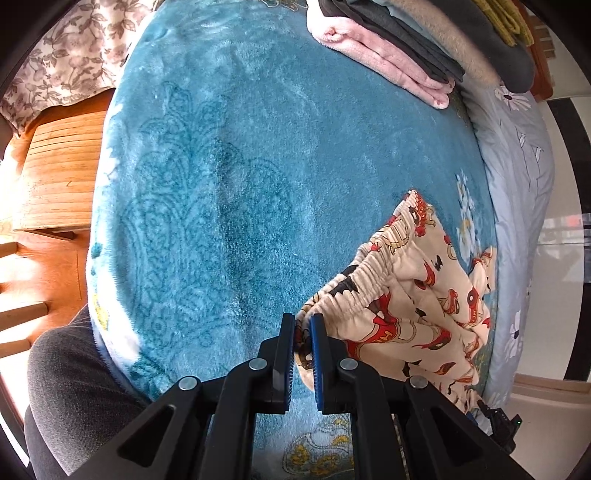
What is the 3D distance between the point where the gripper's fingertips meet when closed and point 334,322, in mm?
27

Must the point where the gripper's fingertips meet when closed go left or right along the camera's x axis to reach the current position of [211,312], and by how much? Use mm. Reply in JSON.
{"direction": "left", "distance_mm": 55}

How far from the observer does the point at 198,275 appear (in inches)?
5.19

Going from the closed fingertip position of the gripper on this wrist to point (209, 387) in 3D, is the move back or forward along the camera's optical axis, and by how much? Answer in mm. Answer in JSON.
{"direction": "back", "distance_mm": 63}

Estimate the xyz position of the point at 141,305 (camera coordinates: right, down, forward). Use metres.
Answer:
(-0.097, 0.028, 0.115)

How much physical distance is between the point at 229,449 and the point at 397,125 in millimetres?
335

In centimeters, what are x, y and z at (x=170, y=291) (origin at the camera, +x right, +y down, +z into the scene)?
(-7.9, 2.0, 12.4)

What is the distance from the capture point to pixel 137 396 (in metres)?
0.106

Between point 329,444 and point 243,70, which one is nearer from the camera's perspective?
point 243,70

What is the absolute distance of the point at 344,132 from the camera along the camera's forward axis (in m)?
0.194

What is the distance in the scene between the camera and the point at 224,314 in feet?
0.453

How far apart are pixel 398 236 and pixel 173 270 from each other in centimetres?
18.0

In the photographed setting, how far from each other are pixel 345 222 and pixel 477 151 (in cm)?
58.8

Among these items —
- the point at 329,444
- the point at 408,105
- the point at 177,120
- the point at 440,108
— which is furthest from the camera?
the point at 440,108

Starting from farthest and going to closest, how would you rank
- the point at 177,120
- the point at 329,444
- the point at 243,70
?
the point at 329,444
the point at 243,70
the point at 177,120

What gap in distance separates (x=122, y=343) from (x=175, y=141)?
0.139 meters

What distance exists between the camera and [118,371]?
0.103 metres

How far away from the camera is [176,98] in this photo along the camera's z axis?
4.84 inches

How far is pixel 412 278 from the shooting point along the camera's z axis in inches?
8.00

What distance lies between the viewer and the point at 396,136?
237 millimetres

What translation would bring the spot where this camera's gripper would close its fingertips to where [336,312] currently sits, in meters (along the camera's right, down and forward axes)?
(0.025, 0.000, 0.012)

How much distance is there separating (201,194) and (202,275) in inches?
2.05

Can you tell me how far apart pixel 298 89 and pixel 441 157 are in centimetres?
27.9

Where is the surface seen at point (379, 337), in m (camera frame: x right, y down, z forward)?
(0.066, 0.064, 0.169)

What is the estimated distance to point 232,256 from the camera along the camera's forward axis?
5.63 inches

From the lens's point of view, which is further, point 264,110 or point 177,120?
point 264,110

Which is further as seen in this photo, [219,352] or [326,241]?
[326,241]
